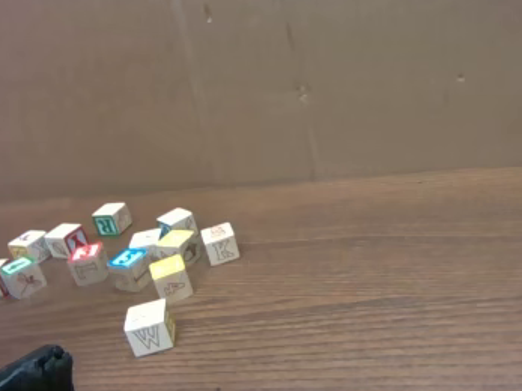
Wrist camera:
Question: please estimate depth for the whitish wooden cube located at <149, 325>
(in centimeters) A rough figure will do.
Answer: 38 centimeters.

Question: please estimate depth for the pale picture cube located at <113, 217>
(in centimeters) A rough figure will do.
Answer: 59 centimeters.

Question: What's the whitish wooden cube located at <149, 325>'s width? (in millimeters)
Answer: 36 millimeters.

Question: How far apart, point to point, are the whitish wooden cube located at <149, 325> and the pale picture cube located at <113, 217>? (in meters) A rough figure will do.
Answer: 0.25 meters.

